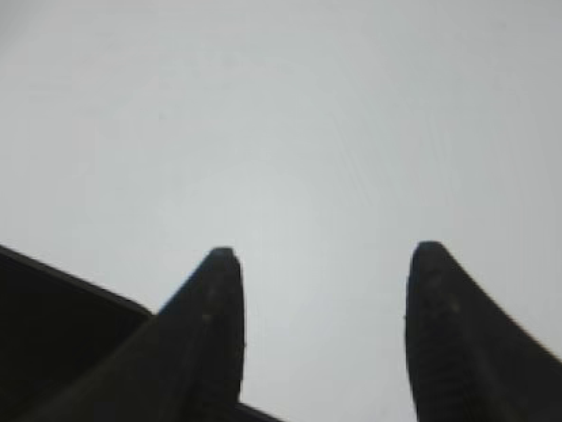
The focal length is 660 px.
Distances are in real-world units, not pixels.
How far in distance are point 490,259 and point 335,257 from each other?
0.262 ft

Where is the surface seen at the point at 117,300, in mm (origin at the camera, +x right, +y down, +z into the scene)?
(-81, 44, 347)

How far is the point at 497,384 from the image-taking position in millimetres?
77

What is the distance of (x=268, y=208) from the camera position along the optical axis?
36.3cm

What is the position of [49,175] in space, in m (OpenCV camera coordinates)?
(-0.128, -0.020, 0.383)

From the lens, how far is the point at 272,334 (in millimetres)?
330

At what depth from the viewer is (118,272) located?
1.154ft

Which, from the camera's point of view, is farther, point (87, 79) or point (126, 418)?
point (87, 79)

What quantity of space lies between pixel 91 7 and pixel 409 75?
21.5 centimetres

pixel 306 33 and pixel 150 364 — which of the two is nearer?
pixel 150 364

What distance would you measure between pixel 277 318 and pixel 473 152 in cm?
14.5

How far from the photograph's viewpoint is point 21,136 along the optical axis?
398 millimetres

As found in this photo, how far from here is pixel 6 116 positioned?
15.99 inches

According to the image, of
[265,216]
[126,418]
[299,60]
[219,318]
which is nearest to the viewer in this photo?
[126,418]

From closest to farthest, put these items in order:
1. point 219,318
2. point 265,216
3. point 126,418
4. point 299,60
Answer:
point 126,418 → point 219,318 → point 265,216 → point 299,60

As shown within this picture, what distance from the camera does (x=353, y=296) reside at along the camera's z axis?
0.335 meters

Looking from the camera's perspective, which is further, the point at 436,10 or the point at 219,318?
the point at 436,10

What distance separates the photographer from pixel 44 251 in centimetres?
36.1

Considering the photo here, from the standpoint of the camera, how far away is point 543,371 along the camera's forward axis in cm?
7.9

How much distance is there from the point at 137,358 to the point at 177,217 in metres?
0.283

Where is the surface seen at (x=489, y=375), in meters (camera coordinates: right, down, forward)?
(0.025, 0.019, 0.079)

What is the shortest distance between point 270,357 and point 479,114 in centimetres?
18.5

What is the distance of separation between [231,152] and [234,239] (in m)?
0.055
